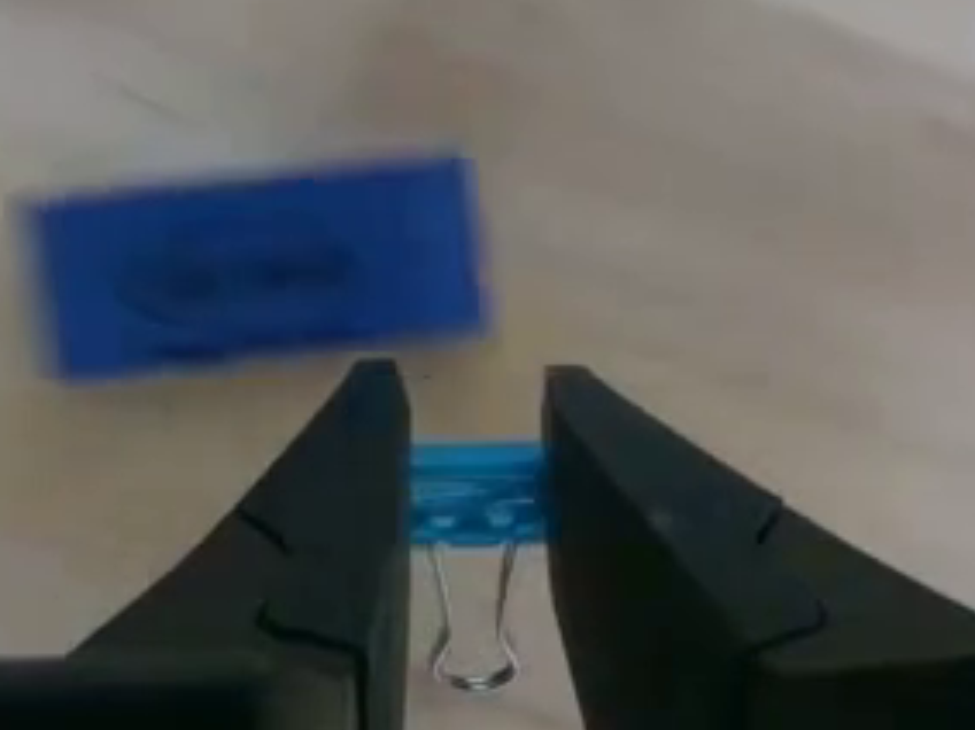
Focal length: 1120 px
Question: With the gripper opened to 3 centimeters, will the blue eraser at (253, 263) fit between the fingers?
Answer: Yes

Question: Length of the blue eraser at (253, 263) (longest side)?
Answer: 5.1 centimeters

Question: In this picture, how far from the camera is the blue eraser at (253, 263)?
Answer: 12.7 centimeters

